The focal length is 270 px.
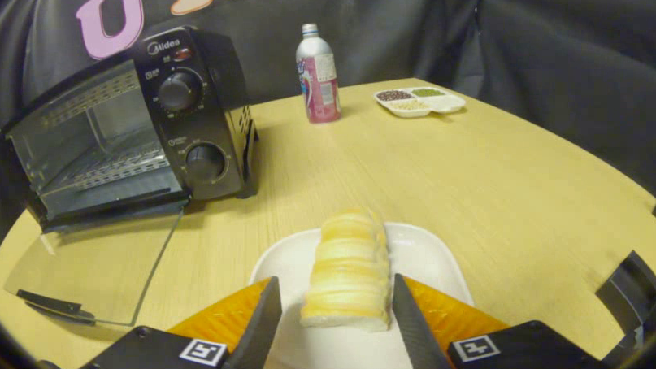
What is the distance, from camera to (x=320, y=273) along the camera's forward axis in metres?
0.141

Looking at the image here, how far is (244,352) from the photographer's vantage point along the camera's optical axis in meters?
0.073

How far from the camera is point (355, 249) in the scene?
0.485 feet

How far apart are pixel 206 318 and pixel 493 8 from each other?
3.071 ft

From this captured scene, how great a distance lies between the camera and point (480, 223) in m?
0.197

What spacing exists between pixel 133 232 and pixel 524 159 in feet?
1.544

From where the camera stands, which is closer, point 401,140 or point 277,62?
point 401,140

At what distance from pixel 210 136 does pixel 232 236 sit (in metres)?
0.104

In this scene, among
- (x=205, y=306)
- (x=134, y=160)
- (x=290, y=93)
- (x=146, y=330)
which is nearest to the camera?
(x=146, y=330)

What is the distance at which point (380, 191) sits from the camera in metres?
0.264

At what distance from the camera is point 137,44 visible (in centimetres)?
14.7

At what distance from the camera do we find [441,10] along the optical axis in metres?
0.548

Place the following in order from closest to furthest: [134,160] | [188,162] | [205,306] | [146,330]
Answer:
1. [146,330]
2. [205,306]
3. [188,162]
4. [134,160]

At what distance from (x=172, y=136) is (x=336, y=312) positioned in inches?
7.92

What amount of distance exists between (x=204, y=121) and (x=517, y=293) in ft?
0.919

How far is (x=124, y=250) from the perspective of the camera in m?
0.209

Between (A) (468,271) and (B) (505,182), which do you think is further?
(B) (505,182)

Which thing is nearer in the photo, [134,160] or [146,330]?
[146,330]

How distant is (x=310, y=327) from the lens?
0.449ft

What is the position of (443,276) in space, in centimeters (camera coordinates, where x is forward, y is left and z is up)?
(14.6, -7.1, -6.7)

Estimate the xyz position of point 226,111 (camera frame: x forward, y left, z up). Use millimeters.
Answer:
(212, 89, 72)

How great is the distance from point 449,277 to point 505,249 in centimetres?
6.7

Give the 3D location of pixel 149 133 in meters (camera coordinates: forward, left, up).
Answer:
(0.368, 0.303, 0.095)
